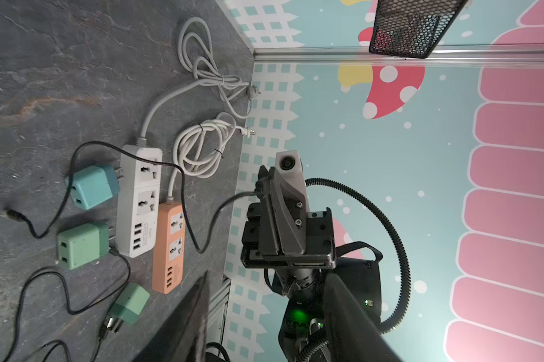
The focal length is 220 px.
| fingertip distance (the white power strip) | 0.301m. |
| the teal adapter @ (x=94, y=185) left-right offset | 0.209m left. |
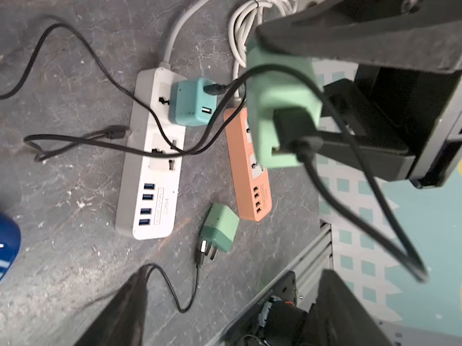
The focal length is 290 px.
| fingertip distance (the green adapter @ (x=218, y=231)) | 0.269m. |
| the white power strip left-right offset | 0.077m left. |
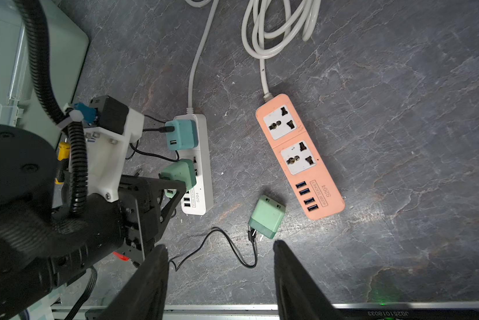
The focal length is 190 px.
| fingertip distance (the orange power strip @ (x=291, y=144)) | 0.200m. |
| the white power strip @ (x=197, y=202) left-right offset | 0.039m left. |
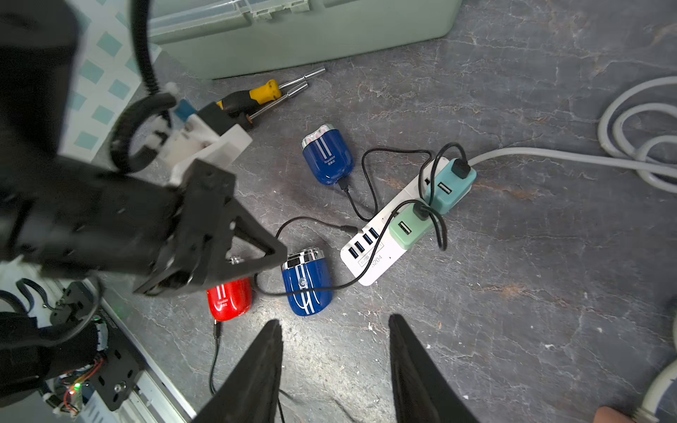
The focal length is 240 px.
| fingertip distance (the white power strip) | 0.176m. |
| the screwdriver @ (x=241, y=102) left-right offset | 0.142m left. |
